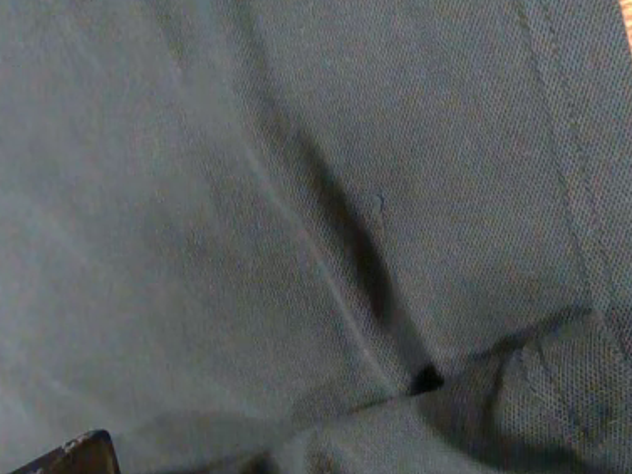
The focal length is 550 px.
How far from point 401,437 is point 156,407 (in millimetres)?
94

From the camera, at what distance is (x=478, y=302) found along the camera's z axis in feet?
0.423

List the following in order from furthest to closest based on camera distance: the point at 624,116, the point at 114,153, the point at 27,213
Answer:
1. the point at 27,213
2. the point at 114,153
3. the point at 624,116

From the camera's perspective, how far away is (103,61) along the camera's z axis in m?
0.184

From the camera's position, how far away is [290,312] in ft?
0.527

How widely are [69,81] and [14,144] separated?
3.8 centimetres

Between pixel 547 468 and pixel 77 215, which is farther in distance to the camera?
pixel 77 215

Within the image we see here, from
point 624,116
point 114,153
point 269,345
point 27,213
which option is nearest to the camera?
point 624,116

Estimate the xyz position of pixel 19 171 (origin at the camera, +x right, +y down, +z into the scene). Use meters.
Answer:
(-0.106, -0.023, 0.214)

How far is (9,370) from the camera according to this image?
237 mm

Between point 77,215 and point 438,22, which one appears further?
point 77,215

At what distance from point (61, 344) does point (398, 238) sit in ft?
0.477

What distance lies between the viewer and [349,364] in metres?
0.152

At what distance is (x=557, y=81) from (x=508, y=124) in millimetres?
14

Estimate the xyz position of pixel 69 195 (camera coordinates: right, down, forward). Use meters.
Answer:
(-0.084, -0.014, 0.202)

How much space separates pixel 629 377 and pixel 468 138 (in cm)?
6.6

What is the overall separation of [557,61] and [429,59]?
3.0 cm

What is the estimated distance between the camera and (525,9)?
117mm

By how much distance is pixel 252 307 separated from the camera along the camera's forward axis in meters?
0.168

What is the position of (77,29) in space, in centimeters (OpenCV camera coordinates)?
(-7.5, -6.6, 18.8)

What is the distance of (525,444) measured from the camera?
0.126 m

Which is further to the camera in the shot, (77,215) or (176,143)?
(77,215)

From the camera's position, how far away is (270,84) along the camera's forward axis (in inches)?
6.04
